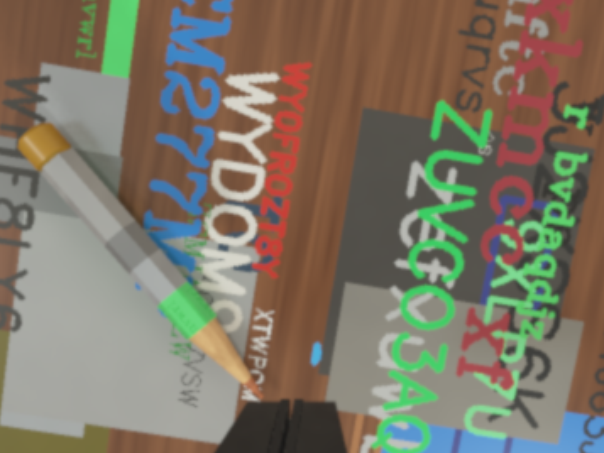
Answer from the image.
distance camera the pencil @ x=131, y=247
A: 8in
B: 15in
A: 8in
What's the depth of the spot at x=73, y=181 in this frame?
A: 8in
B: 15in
A: 8in
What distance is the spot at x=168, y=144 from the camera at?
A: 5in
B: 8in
B: 8in
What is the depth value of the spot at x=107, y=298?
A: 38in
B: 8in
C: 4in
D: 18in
B: 8in
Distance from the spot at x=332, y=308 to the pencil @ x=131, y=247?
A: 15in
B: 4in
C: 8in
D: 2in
D: 2in
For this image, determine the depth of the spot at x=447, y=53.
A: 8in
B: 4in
A: 8in
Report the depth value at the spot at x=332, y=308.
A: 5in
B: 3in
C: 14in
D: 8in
D: 8in
